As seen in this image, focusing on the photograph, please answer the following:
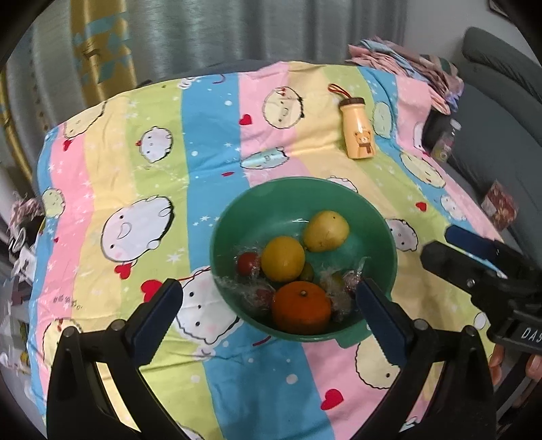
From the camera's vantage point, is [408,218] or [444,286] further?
[408,218]

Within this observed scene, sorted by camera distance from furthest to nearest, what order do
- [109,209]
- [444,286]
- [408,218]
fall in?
[109,209] > [408,218] > [444,286]

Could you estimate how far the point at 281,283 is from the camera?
0.241 m

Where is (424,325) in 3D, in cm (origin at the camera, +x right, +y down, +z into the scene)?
(6.3, 4.3, 6.0)

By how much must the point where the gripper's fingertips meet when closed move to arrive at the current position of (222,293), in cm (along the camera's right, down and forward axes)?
(-4.5, 3.2, 4.8)

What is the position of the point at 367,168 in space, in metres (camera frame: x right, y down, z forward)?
(0.213, -0.118, 0.418)

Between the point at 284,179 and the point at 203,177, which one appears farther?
the point at 203,177

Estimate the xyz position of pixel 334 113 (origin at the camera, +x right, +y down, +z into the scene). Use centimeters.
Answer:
(14.7, -25.1, 42.3)

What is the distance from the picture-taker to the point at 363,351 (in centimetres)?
19.5

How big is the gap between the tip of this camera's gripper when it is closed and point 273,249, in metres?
0.111

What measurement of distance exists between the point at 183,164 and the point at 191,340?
344mm

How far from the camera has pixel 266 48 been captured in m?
0.649

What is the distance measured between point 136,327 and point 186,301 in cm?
20.2

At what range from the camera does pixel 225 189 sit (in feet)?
1.256

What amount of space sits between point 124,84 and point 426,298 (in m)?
1.051

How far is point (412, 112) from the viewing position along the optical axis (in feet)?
1.510

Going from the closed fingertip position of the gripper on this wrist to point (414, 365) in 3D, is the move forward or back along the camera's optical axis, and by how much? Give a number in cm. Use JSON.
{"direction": "back", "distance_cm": 8.7}

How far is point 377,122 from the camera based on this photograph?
18.34 inches

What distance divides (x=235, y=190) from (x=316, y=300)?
0.254 meters

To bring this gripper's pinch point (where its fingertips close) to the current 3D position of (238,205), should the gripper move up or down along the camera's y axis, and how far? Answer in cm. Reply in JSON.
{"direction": "up", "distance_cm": 5.4}

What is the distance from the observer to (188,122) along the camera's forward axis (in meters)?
0.359

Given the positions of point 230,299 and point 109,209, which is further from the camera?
point 109,209

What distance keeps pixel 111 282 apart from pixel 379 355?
0.400 metres

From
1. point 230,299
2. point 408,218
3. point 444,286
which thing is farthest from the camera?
point 408,218

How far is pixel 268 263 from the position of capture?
238mm

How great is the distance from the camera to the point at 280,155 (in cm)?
45.5

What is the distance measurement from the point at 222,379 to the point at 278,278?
0.142 metres
